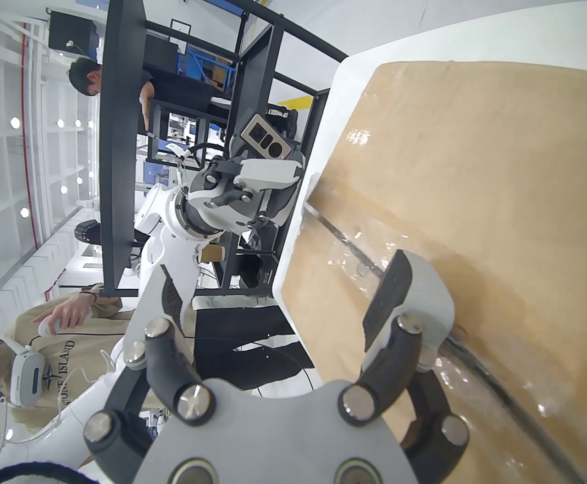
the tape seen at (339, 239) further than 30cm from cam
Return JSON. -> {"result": false}
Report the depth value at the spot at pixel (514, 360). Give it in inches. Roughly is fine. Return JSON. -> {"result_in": 3}
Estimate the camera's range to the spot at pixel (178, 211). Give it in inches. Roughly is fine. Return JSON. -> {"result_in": 10}
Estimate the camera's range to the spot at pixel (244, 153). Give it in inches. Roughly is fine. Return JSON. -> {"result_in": 11}
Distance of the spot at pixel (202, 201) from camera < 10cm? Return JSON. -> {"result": false}
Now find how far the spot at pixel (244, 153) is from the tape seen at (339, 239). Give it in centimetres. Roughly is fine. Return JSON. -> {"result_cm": 17}
